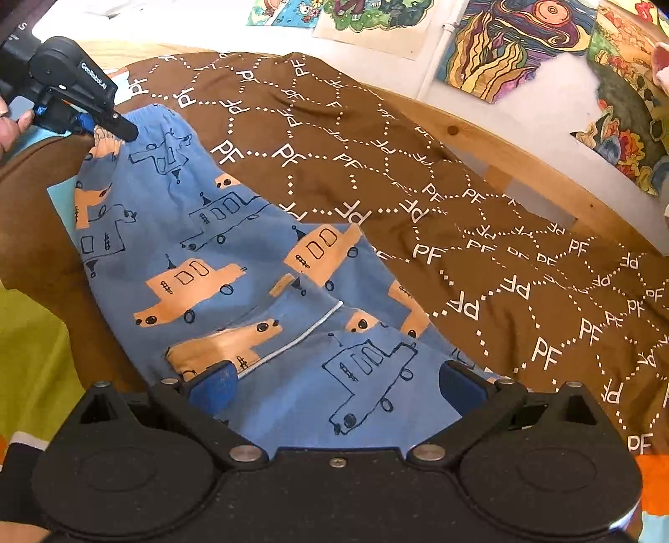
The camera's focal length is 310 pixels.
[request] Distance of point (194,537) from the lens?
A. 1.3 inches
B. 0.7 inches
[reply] A
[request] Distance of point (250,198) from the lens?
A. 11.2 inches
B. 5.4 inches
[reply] A
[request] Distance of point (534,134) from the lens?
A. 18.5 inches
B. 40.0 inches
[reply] A
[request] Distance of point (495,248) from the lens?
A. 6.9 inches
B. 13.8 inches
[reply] B
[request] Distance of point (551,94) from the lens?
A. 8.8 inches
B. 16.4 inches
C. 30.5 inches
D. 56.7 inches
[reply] B
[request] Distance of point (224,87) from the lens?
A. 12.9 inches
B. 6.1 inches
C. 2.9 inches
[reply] A
